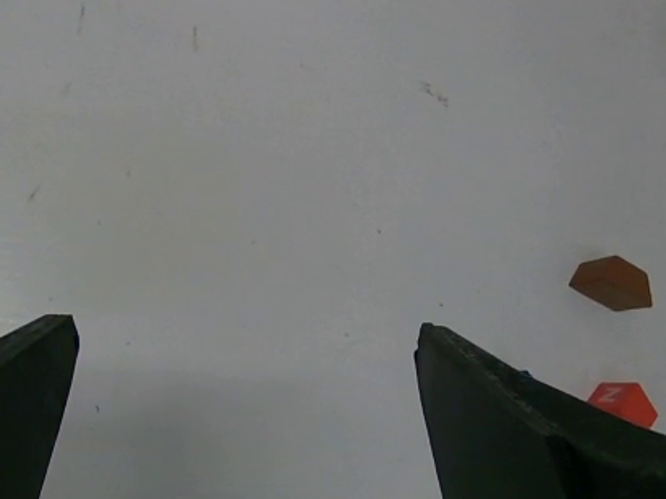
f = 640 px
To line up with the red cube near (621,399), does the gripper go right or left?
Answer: right
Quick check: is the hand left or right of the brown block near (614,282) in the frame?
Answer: left
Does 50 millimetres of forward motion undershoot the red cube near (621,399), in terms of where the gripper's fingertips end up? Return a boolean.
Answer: true
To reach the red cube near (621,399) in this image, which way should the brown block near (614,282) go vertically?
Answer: down
